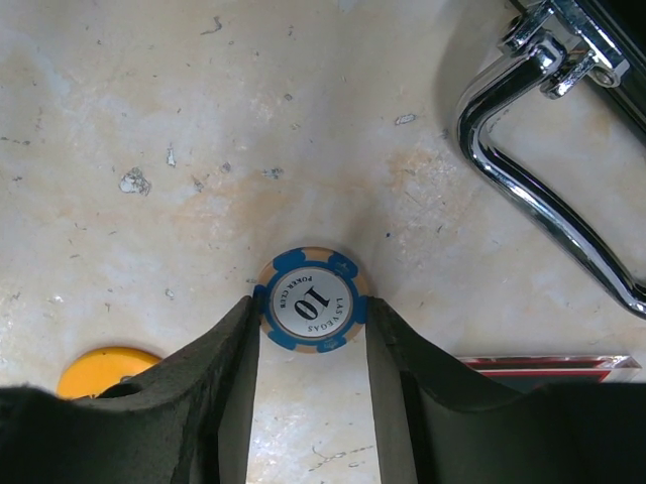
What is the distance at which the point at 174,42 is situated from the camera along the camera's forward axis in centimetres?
12.2

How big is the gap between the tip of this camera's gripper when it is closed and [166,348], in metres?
0.058

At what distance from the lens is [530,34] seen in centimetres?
9.2

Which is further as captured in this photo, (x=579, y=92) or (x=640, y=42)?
(x=579, y=92)

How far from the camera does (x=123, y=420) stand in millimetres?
43

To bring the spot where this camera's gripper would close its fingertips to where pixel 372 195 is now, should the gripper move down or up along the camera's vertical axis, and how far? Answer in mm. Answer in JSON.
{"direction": "up", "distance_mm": 36}

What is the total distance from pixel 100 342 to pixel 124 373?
14mm

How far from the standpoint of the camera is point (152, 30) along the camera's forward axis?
0.121 m

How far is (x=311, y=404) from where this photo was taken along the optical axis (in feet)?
0.549

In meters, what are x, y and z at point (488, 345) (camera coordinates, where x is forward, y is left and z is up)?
(0.158, -0.060, -0.038)

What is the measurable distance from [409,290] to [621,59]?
0.088 meters

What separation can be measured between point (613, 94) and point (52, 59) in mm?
153

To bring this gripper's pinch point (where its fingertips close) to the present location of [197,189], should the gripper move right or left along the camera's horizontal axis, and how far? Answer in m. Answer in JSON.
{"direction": "left", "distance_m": 0.038}

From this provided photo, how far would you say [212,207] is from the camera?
139 millimetres

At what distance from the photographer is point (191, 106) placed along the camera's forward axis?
12.9 cm

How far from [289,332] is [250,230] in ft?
0.126

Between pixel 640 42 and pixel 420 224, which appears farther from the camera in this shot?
pixel 420 224

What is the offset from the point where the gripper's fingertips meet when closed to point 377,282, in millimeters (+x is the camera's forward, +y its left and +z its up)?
(0, -20, 8)

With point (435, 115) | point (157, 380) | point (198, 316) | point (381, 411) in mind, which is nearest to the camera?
point (157, 380)

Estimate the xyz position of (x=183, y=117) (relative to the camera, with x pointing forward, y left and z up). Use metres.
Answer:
(0.130, 0.041, 0.037)

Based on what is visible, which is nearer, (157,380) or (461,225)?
(157,380)

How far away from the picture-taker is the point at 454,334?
0.156m

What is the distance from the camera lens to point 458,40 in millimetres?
122

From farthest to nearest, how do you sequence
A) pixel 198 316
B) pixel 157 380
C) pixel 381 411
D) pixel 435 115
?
1. pixel 198 316
2. pixel 435 115
3. pixel 381 411
4. pixel 157 380

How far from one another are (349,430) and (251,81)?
133 millimetres

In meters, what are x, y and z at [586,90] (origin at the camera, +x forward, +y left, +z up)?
(0.127, -0.078, 0.045)

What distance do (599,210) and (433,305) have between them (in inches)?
2.44
